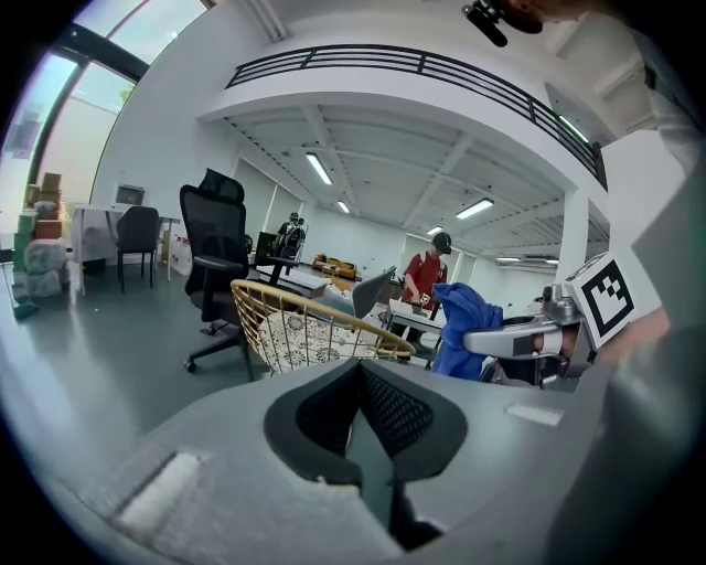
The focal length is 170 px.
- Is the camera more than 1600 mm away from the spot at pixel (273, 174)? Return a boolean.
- true
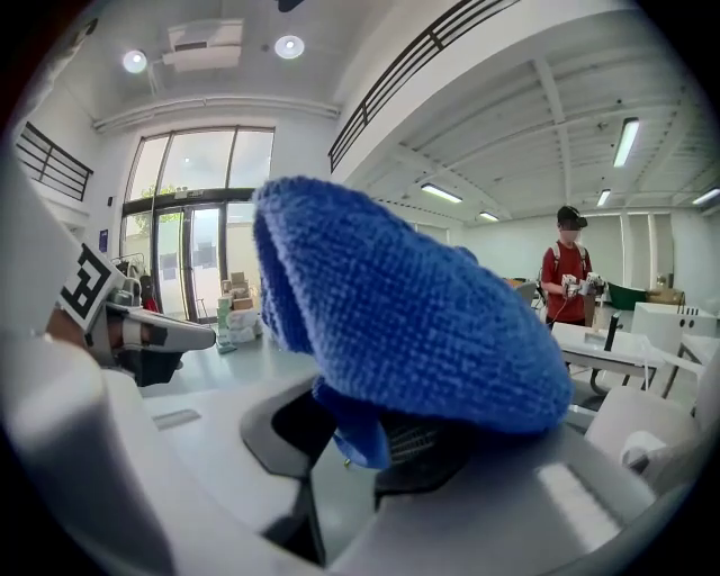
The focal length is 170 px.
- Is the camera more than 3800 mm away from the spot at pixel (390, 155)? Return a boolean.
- false
